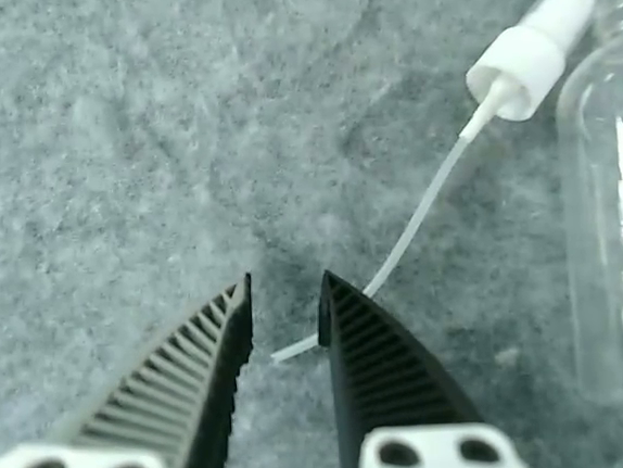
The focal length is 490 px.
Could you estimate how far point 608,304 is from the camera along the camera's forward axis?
13.6cm

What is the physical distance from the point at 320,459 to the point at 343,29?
5.16 inches

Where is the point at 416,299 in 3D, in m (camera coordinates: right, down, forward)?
(0.031, 0.019, 0.143)

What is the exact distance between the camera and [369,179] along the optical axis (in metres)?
0.150

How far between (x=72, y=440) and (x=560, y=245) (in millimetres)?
130

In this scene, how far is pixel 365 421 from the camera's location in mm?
86

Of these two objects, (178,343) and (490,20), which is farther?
(490,20)

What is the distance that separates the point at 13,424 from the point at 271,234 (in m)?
0.099

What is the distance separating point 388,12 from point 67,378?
6.01 inches

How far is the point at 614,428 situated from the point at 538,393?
21 millimetres

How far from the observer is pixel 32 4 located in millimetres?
175

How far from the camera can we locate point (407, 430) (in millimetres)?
78

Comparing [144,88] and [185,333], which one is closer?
[185,333]

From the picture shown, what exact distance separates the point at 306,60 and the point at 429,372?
10.7cm

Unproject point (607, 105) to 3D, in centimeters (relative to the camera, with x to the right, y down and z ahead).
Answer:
(8.6, -3.7, 14.4)

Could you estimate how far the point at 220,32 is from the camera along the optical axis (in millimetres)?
164

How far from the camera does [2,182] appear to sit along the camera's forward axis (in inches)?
6.46

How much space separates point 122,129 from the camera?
0.162m

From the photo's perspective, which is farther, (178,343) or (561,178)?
(561,178)

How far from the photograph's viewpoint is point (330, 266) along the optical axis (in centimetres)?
14.7

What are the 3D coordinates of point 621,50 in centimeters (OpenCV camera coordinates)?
(9.1, -5.4, 14.6)
